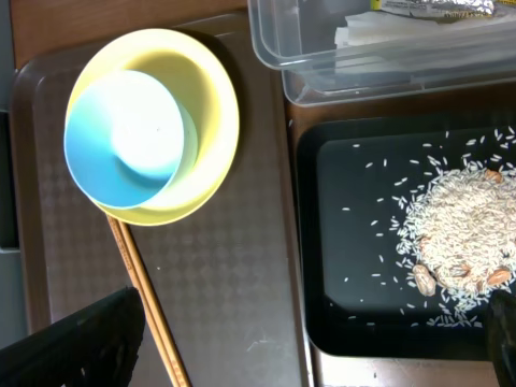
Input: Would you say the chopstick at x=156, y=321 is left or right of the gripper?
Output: Left.
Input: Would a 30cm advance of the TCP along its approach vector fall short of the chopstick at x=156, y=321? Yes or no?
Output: No.
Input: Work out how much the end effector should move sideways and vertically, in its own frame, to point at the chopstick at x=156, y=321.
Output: Left by 15.4cm, down by 19.0cm.
